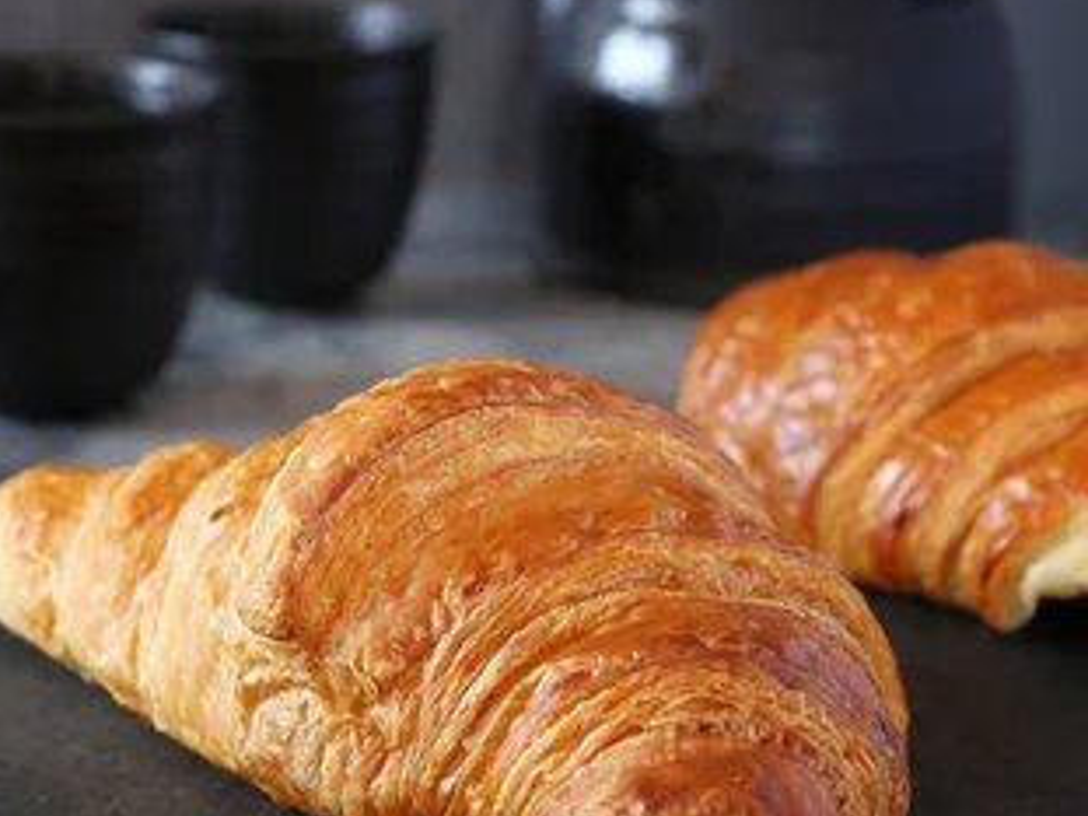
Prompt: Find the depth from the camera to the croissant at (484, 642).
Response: That's 64 centimeters.

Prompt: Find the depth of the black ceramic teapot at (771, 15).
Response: That's 95 centimeters.

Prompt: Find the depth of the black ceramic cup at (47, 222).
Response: That's 87 centimeters.

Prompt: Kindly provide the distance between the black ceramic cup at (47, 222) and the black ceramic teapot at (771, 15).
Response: It comes to 19 centimeters.

